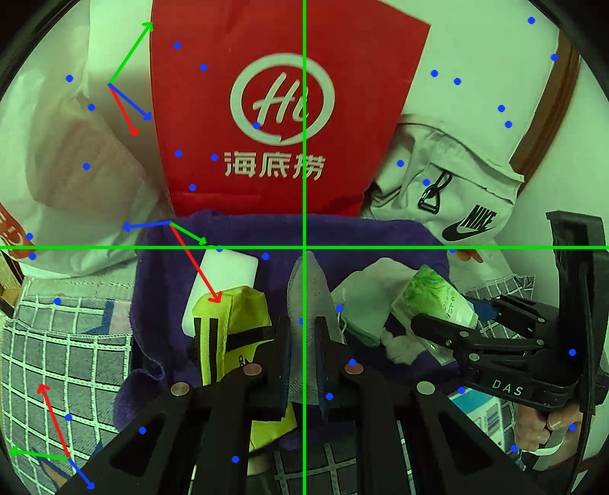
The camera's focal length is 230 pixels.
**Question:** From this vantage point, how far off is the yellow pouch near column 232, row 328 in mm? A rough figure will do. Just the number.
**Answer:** 128

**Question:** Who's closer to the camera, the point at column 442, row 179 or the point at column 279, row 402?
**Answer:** point at column 279, row 402

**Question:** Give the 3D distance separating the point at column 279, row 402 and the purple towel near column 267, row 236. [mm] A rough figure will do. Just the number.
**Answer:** 196

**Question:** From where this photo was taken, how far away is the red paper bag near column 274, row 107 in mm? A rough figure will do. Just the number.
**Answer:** 159

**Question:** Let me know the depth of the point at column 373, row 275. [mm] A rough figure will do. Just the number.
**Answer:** 223

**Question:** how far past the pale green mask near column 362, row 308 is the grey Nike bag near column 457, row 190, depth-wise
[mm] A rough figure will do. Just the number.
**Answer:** 40

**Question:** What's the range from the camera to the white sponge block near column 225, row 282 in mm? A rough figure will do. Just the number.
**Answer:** 186

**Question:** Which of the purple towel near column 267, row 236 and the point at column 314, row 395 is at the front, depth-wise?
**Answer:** point at column 314, row 395

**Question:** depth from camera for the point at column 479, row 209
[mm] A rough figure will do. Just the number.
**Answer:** 272

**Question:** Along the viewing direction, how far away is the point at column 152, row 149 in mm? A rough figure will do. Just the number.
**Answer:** 201

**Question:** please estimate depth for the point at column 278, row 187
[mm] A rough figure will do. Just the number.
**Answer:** 229

